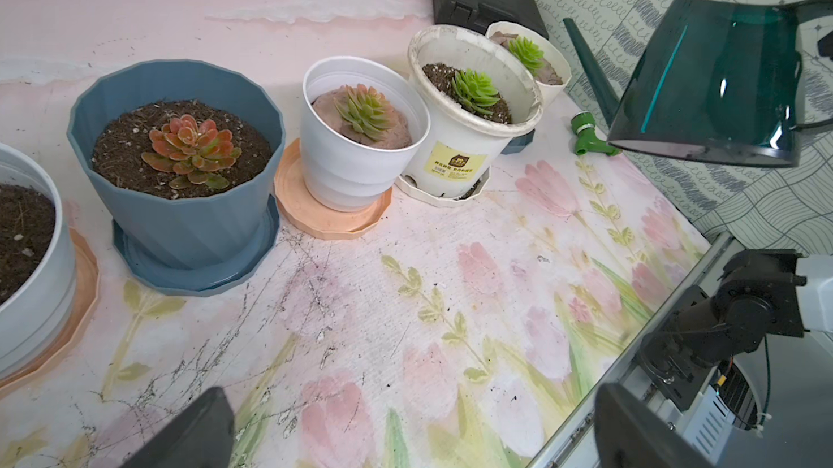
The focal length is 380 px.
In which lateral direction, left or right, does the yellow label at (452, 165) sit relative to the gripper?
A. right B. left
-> A
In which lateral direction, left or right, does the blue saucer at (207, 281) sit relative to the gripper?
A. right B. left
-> B
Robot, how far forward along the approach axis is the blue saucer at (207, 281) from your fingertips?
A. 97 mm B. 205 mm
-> B
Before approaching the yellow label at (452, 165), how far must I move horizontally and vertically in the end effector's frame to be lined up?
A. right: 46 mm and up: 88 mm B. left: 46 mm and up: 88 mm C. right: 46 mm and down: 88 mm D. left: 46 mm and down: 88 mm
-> C
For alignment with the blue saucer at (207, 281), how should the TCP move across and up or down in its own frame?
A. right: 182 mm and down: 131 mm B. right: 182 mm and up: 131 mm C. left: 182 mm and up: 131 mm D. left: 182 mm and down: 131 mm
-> D
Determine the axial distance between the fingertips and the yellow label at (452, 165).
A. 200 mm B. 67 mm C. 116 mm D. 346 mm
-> D
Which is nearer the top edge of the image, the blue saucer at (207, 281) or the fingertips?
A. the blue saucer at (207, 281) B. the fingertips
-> A
